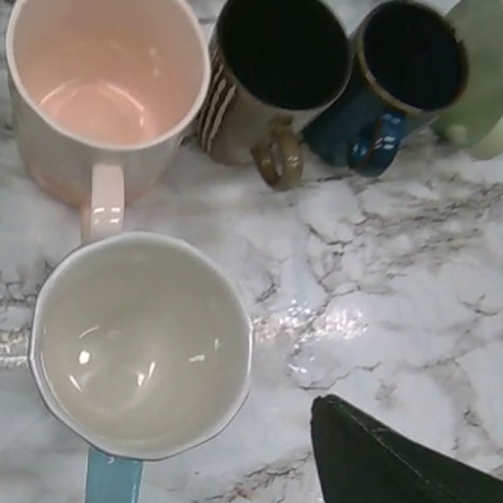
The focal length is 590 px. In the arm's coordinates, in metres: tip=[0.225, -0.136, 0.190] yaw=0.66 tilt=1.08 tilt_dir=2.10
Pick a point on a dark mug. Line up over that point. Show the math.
Dark mug: at (408, 79)
Spot straight below the gripper: (105, 423)
Error right in the picture ≈ 0.176 m
Error up in the picture ≈ 0.198 m
Picture right, in the arm's axes = (cos(yaw), sin(yaw)) = (cos(0.66), sin(0.66)) = (0.790, 0.613)
Picture up, in the arm's axes = (-sin(yaw), cos(yaw)) = (-0.613, 0.790)
Move = error right × picture right + error up × picture up = 0.176 × (0.790, 0.613) + 0.198 × (-0.613, 0.790) = (0.018, 0.264) m
New position = tip + move = (0.225, -0.136) + (0.018, 0.264) = (0.243, 0.128) m
Length of the move = √(0.018² + 0.264²) = 0.265 m
Already lined up (within 0.02 m)? 0.265 ≥ 0.02, so no
